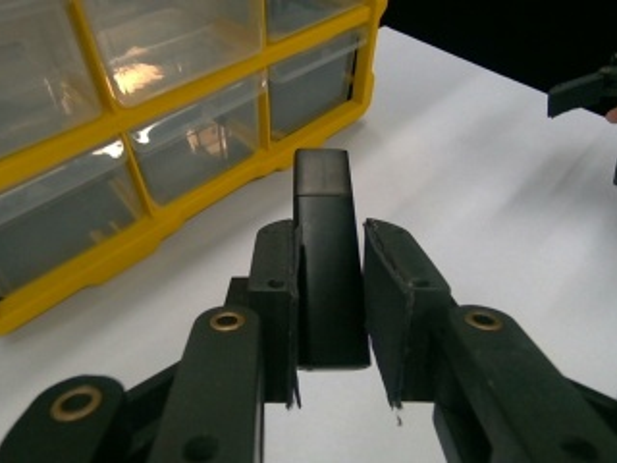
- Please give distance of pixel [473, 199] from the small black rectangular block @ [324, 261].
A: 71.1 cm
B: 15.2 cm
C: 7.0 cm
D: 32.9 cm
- D
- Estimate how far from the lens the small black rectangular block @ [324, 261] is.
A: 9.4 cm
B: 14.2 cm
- A
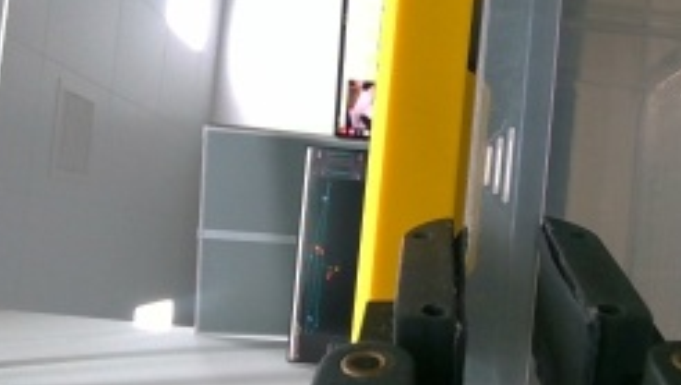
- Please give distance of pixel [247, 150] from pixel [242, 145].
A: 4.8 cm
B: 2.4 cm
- B
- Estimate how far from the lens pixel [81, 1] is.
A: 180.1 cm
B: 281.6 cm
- B
